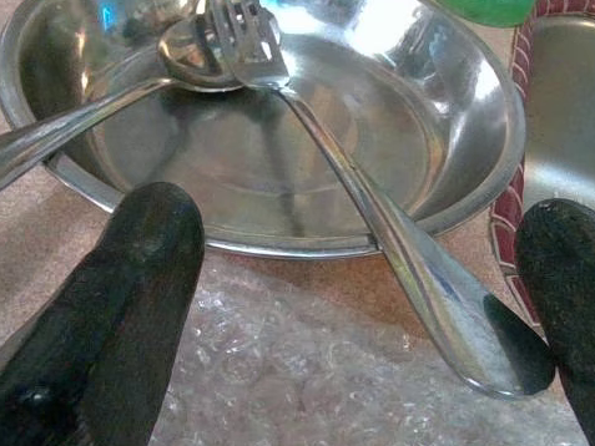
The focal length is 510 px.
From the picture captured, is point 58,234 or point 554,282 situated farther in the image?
point 58,234

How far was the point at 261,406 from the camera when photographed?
0.108 metres

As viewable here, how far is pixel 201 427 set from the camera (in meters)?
0.105

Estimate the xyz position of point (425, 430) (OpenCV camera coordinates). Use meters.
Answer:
(0.028, 0.045, 0.108)

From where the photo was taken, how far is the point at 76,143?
141mm

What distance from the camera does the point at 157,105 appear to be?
0.177m

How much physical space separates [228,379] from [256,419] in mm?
10

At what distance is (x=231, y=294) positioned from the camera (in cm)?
12.5

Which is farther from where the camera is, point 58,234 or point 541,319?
point 58,234

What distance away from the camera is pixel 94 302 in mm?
67

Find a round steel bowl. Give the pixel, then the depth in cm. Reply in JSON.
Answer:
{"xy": [256, 102], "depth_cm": 19.0}

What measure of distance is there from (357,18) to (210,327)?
5.79 inches

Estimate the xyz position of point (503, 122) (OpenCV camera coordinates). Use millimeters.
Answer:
(69, -34, 162)

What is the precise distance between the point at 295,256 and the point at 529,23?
252 millimetres

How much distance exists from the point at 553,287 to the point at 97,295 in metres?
0.072

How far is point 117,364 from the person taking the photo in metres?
0.065

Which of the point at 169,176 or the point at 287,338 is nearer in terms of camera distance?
the point at 287,338

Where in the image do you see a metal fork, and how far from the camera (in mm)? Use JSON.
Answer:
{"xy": [407, 246], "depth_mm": 110}

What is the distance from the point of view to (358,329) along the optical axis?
0.123m
